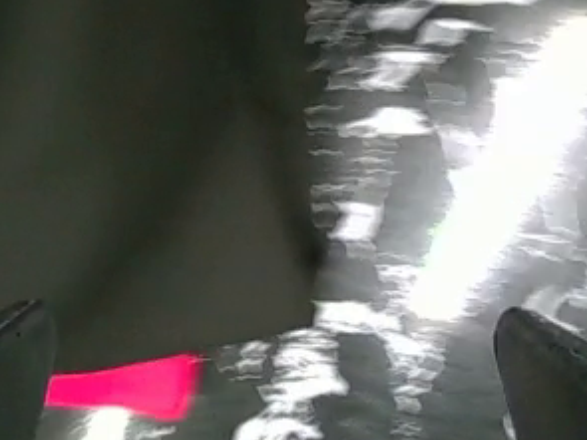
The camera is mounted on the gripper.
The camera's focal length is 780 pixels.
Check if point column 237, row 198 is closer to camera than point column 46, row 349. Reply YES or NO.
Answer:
NO.
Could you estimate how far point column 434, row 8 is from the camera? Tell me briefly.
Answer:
Approximately 10 in.
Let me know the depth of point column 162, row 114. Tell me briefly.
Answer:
Maybe 8 in.
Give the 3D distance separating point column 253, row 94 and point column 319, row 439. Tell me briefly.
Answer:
Straight line: 7 in.
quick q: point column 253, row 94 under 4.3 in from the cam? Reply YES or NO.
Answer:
NO.
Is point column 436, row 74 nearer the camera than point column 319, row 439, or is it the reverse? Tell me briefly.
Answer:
Point column 436, row 74.
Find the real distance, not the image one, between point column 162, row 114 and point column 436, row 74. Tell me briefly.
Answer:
Around 4 in.
